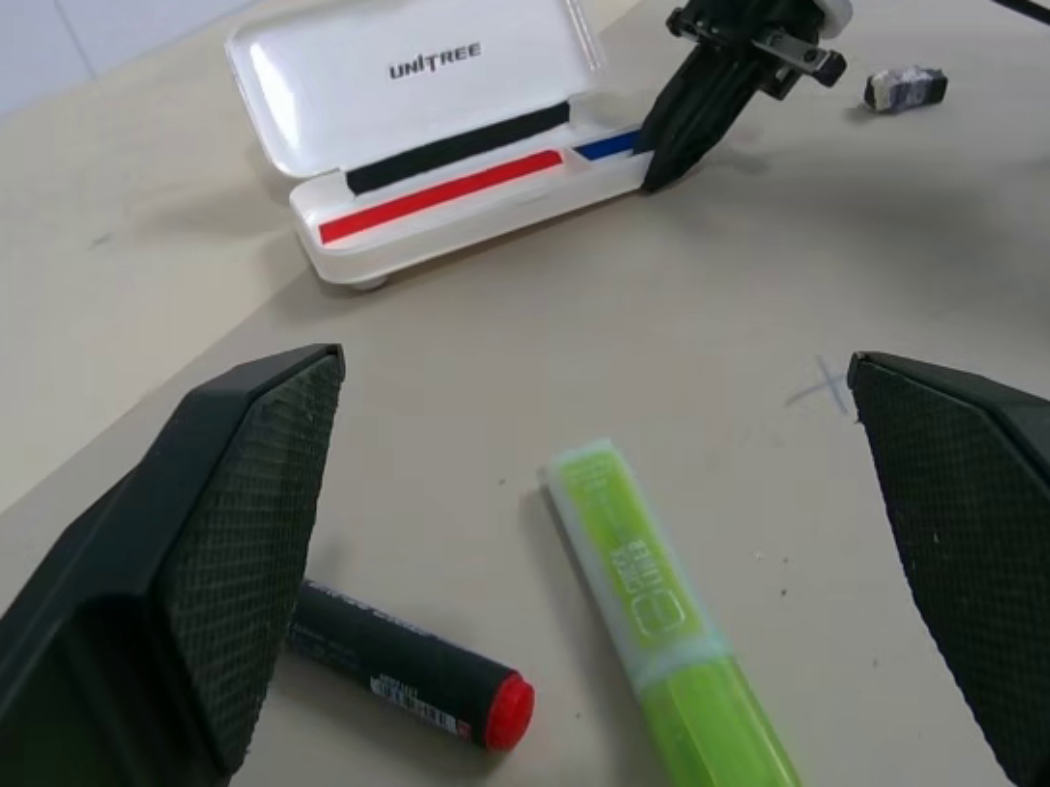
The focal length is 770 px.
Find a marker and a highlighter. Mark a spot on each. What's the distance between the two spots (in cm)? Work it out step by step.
Marker: pixel (406, 670), depth ≈ 18.3 cm
Highlighter: pixel (655, 635), depth ≈ 18.1 cm
Gap in the image plane ≈ 6.1 cm
Depth gap = 18.3 - 18.1 = 0.2 cm
Total distance = sqrt(gap in the image plane^2 + depth gap^2) = sqrt(6.1^2 + 0.2^2) = 6.1 cm
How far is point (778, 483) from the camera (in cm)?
21.9
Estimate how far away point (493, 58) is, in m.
0.412
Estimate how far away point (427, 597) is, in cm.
21.1
